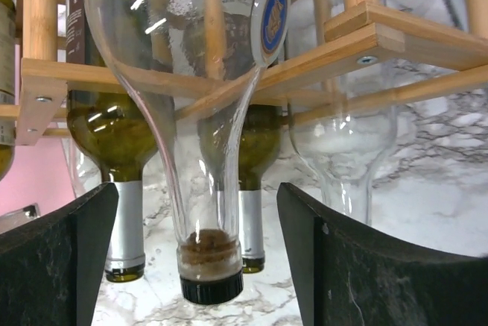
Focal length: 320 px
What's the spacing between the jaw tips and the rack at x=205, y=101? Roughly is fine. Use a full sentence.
Measured at the fingertips, my distance to the rack at x=205, y=101 is 42 mm.
